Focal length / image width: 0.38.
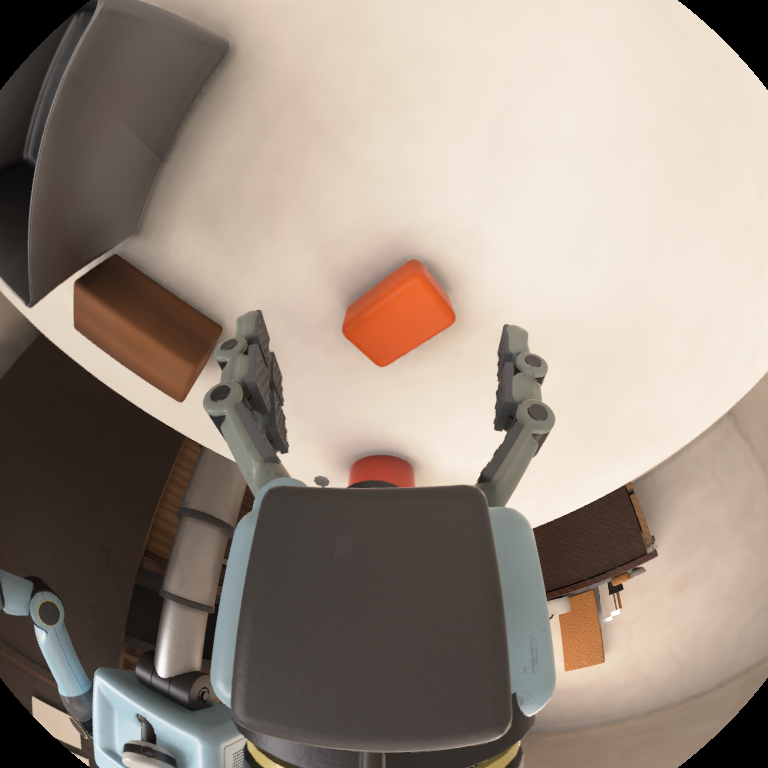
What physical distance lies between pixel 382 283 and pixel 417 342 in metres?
0.041

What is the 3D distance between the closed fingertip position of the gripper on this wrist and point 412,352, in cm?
7.2

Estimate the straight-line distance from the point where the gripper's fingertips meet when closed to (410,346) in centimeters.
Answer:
3.0

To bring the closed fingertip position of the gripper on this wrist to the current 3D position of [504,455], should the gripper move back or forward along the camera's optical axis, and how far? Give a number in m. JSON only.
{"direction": "back", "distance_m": 0.063}

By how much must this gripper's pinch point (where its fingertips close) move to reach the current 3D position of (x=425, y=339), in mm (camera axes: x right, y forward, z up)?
(24, 23, 4)

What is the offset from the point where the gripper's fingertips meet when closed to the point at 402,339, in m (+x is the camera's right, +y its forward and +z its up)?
(0.010, 0.023, 0.004)

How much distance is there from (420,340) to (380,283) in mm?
42

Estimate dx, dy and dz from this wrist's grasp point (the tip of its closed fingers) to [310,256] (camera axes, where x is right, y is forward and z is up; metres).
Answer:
(-0.046, 0.018, 0.056)

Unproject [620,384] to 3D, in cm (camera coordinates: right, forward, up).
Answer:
(24.6, 23.3, -0.1)

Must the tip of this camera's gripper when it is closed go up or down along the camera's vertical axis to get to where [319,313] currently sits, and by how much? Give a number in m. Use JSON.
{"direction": "up", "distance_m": 0.026}

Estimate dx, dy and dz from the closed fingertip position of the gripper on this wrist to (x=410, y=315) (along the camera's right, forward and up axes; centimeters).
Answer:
(1.4, 1.2, 1.5)

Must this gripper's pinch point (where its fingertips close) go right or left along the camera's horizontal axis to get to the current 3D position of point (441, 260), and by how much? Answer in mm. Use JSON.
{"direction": "right", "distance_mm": 34}

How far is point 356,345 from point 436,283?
6.0 cm

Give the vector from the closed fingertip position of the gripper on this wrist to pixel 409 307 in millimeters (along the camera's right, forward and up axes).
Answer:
(13, 8, 19)

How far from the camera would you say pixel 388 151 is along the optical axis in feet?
0.393

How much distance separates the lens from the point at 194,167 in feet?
0.374

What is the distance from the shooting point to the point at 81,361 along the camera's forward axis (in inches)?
8.45

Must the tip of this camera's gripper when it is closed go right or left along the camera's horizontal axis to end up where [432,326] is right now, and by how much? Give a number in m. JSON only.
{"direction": "right", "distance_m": 0.027}

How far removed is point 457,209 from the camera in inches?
5.57

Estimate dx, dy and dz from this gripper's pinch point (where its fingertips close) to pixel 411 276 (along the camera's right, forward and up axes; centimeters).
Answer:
(1.4, 0.0, 3.4)
